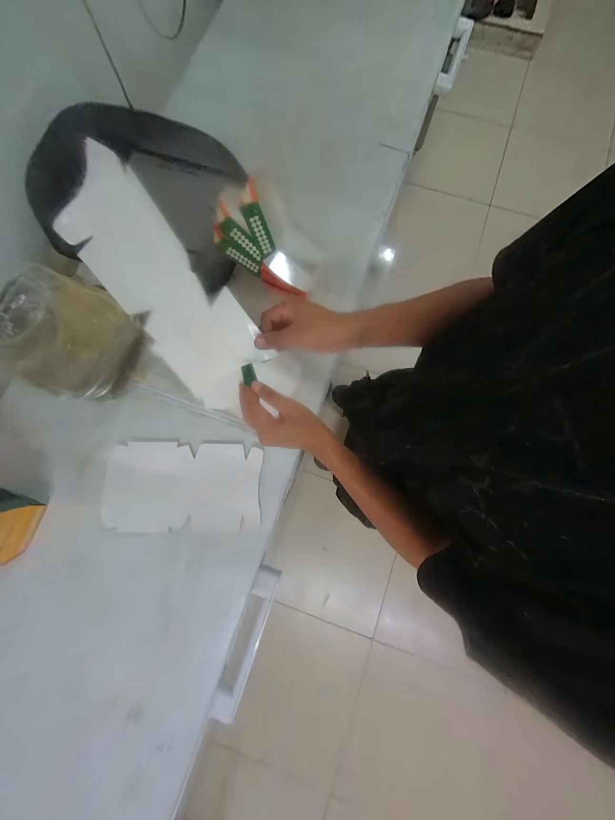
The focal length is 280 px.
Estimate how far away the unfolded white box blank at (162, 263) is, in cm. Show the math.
Edge pixels: (85, 138), (267, 361)
Physical span ~ 40.5 cm
Span in pixels = sqrt((267 - 85)**2 + (361 - 138)**2) = 288 px
Depth = focal length * physical span / span in pixels = 280 * 40.5 / 288 = 39.4 cm
